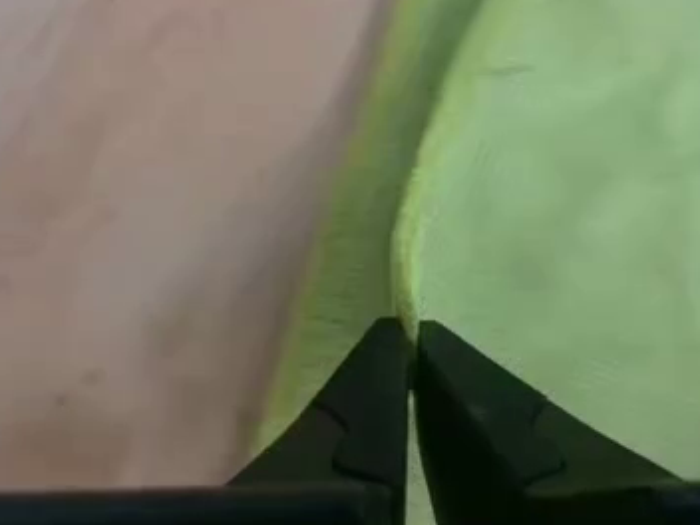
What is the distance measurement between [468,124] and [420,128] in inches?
0.41

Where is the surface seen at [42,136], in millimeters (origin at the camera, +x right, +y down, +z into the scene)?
(-59, -24, 124)

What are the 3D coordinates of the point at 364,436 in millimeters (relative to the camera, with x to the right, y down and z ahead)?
(2, 18, 66)

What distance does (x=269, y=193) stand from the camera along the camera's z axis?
130mm

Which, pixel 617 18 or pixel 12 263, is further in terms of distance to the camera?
pixel 617 18

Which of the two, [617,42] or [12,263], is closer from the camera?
[12,263]

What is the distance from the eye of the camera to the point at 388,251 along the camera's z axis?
13.0cm

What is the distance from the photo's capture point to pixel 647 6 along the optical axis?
0.146 meters

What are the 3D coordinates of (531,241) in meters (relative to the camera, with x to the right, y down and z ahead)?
(0.038, -0.004, 0.134)

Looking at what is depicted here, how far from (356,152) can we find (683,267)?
0.250 ft

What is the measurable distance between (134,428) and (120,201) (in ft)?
0.140

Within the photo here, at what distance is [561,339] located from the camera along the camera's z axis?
5.27 inches

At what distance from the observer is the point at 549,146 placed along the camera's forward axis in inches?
5.41

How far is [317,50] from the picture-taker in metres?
0.135

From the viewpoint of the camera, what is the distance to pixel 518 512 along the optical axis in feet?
0.199

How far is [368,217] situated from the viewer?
5.16 inches

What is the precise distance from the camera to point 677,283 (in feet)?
0.458

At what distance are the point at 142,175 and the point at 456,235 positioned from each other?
2.51 inches

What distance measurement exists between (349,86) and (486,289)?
51 millimetres

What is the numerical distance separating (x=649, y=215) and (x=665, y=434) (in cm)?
4.7
